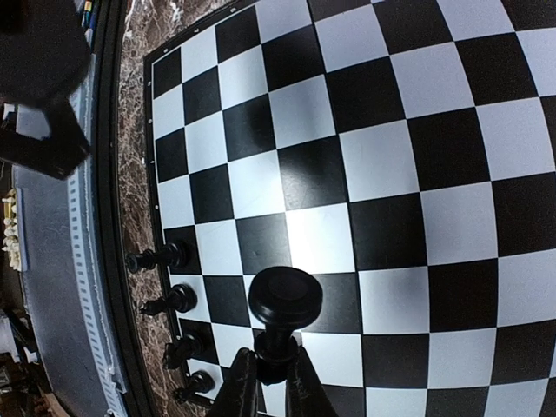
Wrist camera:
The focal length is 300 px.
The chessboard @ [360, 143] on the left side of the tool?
no

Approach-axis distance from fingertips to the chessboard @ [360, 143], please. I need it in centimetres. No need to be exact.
6

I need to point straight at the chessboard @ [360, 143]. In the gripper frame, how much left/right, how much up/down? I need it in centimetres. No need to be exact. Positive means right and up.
4, 6

